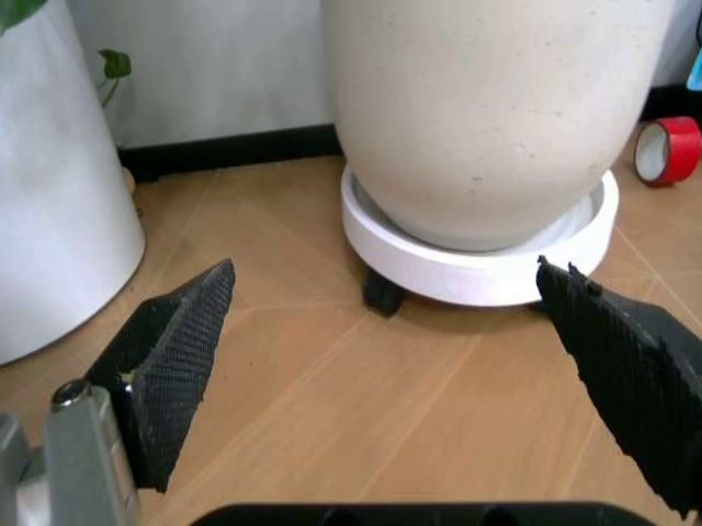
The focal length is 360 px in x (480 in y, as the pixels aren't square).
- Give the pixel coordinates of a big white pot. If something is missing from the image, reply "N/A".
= column 482, row 110
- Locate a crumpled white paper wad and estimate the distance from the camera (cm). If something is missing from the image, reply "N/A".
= N/A
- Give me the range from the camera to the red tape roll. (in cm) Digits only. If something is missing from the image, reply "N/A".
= 62.9
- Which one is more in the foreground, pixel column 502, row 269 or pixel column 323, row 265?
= pixel column 502, row 269
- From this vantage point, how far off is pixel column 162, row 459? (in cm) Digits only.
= 8.4
